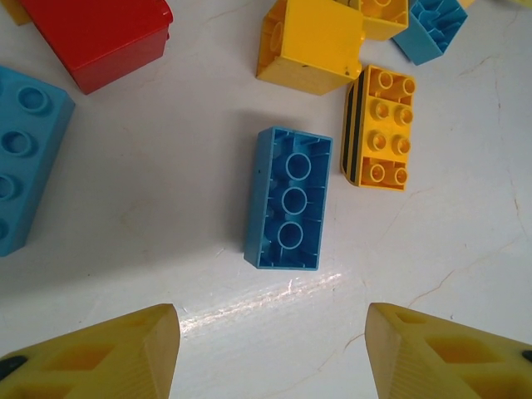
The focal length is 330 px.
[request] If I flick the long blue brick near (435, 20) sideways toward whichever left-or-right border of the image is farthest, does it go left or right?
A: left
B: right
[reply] A
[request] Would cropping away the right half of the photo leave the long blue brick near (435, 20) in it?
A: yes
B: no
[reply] B
